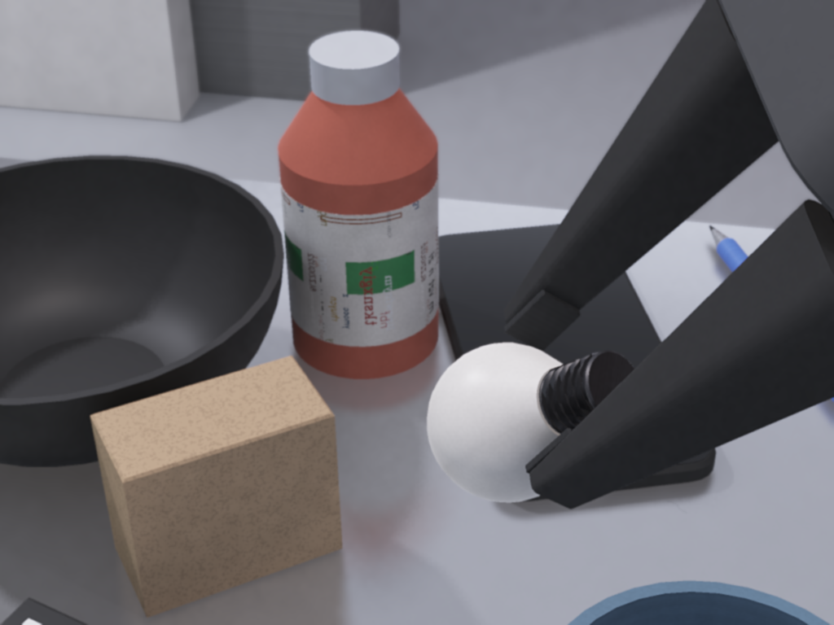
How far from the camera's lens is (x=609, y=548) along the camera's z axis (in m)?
0.441

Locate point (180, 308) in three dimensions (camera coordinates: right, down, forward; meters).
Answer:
(-0.090, -0.002, 0.532)

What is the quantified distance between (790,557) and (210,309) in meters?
0.226

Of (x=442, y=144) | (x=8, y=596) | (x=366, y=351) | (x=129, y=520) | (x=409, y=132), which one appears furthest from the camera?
(x=442, y=144)

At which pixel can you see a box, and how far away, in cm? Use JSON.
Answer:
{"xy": [220, 482], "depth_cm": 40.4}

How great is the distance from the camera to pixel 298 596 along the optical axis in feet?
1.397

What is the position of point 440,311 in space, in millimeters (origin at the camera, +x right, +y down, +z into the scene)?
(9, 0, 548)

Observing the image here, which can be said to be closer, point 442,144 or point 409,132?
point 409,132

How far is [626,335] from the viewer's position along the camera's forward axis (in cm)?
51.9

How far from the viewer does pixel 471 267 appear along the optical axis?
0.558 meters

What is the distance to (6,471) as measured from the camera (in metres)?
0.474

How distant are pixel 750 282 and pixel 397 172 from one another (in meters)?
0.221

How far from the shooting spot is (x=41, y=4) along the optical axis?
219.7 centimetres

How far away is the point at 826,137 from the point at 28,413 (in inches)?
10.29

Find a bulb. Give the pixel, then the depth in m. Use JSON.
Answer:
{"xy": [511, 413], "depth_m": 0.319}

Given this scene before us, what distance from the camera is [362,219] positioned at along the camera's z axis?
474mm

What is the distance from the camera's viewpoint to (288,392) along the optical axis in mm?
418

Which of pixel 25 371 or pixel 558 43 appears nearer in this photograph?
pixel 25 371

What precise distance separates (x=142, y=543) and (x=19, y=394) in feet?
0.406
